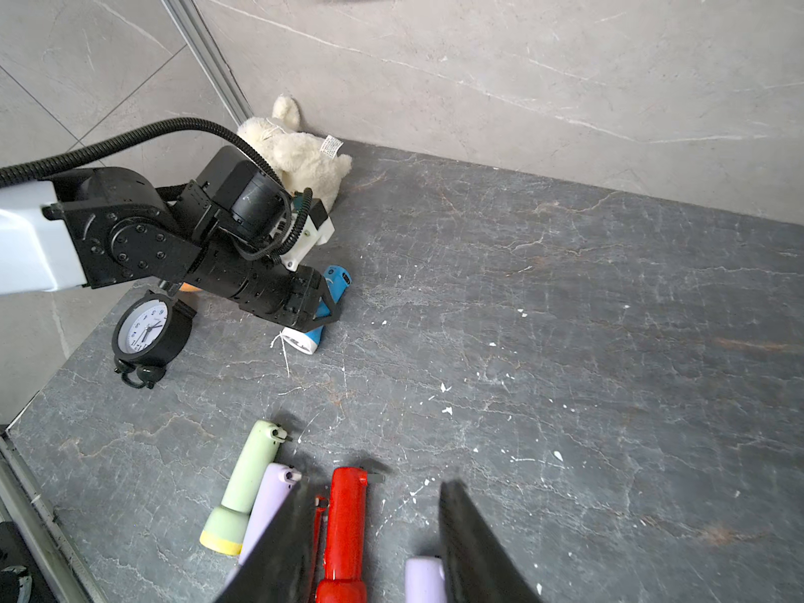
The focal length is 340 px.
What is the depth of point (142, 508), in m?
0.413
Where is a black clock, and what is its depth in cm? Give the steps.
Position in the image: (152, 333)
Opposite edges: (121, 378), (174, 300)
Apparent size = sqrt((174 - 121)**2 + (378 - 300)**2) = 94 px
Actual size ~ 14.1 cm
Distance = focal length * actual size / apparent size = 340 * 14.1 / 94 = 51.0 cm
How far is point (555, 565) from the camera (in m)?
0.292
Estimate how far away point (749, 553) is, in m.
0.266
